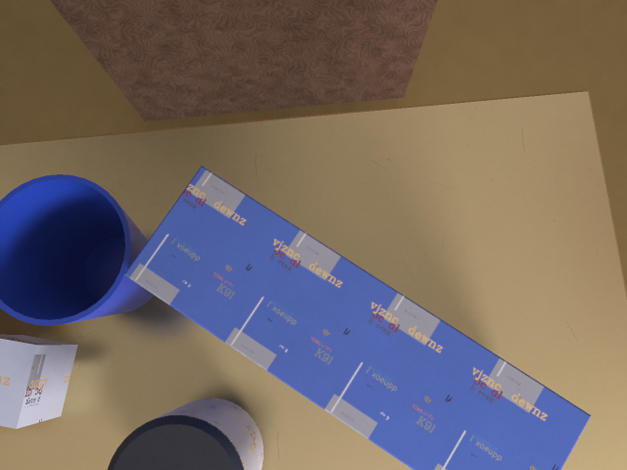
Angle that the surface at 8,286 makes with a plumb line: 7°
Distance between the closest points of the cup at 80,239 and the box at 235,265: 5 millimeters
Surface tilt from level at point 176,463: 0°
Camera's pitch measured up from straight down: 10°
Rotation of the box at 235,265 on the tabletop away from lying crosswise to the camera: 33°
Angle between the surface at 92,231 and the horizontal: 84°
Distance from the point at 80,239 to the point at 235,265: 163 millimeters
